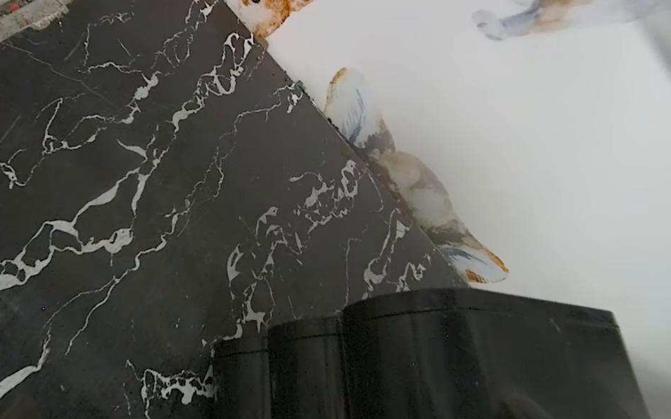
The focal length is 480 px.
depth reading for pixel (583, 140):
18 in
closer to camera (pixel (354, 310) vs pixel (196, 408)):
pixel (354, 310)
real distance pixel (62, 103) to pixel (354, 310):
9 in
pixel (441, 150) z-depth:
20 in
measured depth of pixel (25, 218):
10 in
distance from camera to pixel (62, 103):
12 in
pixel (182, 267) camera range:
13 in
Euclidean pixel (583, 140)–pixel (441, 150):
5 in
